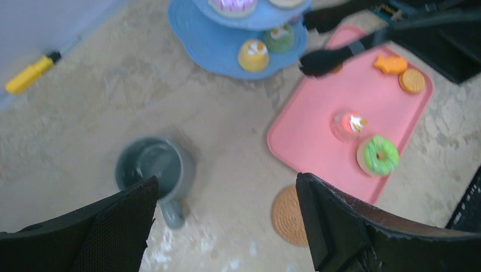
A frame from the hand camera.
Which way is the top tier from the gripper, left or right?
Right

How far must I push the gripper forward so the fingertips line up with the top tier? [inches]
11.0 in

